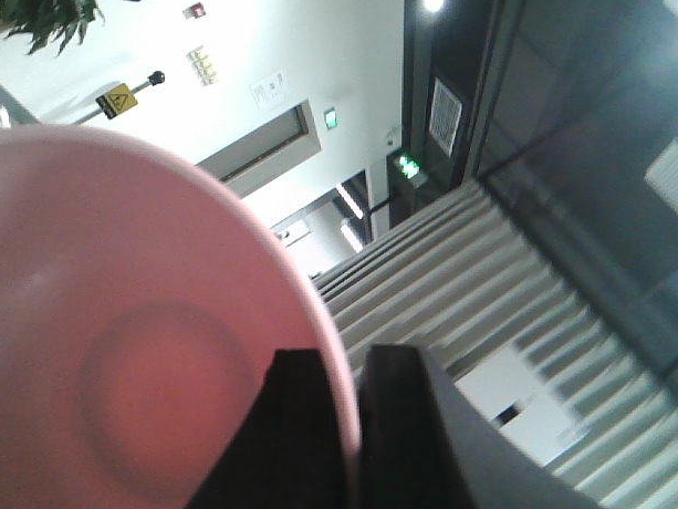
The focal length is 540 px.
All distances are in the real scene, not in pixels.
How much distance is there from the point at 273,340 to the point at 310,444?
0.195 feet

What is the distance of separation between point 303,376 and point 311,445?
0.063 ft

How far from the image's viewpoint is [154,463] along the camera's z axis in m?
0.147

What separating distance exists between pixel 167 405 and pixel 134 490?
0.077 ft

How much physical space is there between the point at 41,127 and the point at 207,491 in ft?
0.250

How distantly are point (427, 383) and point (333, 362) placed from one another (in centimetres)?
1.8

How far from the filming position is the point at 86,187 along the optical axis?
0.124 m

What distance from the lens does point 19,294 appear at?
0.140 metres

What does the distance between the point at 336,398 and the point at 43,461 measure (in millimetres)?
100

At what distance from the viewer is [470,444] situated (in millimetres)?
80

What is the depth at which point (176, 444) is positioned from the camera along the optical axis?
147 millimetres

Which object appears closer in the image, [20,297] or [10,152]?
[10,152]

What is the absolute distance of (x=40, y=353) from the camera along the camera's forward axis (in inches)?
5.79

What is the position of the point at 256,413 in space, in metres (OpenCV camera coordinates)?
(-0.014, 0.026, 0.091)

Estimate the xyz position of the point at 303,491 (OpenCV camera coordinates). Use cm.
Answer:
(-0.5, 3.1, 7.2)

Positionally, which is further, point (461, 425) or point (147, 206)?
point (147, 206)

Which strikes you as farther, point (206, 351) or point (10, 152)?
point (206, 351)

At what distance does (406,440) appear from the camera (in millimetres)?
83

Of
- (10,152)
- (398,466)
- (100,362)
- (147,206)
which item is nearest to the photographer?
(398,466)

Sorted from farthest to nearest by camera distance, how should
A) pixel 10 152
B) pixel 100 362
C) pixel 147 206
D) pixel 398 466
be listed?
pixel 100 362 → pixel 147 206 → pixel 10 152 → pixel 398 466

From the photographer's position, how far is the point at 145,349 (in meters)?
0.151

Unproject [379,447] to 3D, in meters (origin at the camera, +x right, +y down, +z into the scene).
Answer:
(0.006, 0.028, 0.082)

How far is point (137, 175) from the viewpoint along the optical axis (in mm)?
122
